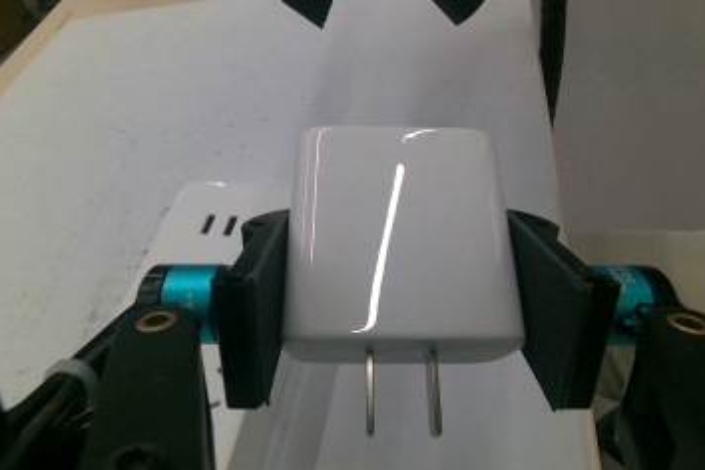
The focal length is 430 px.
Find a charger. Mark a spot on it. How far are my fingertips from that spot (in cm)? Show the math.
Where the fingertips would meet: at (393, 267), depth ≈ 11.4 cm
Charger: at (401, 285), depth ≈ 7.7 cm
Ahead = object depth - fingertip depth = 7.7 - 11.4 = -3.7 cm
Right of the fingertips ≈ -0.2 cm
Down from the fingertips ≈ 0.1 cm
Straight-line distance = √(ahead² + right² + down²) = √((-3.7)² + (-0.2)² + 0.1²) = 3.7 cm
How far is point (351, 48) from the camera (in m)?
0.354
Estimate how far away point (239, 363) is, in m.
0.073
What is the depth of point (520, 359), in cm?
19.6
